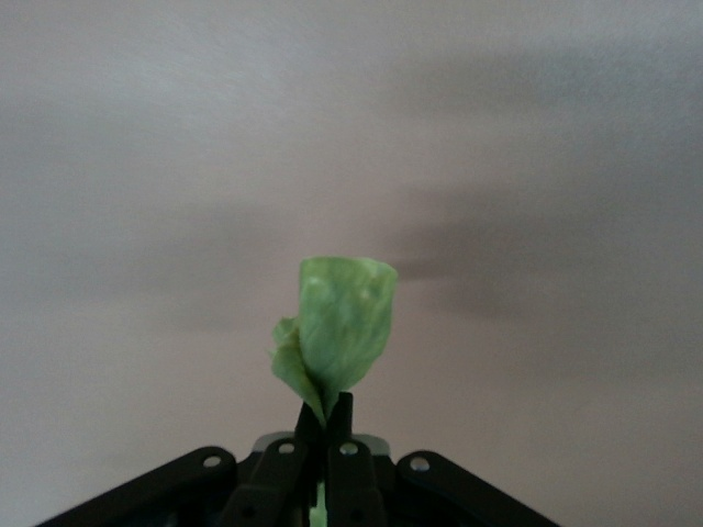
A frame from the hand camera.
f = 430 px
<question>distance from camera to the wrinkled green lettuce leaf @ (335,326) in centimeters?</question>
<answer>14.1</answer>
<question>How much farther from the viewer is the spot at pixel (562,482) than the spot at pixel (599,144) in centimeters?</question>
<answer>11.8</answer>
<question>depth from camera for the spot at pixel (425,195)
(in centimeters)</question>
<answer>28.8</answer>
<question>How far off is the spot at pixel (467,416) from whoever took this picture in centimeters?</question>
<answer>36.2</answer>
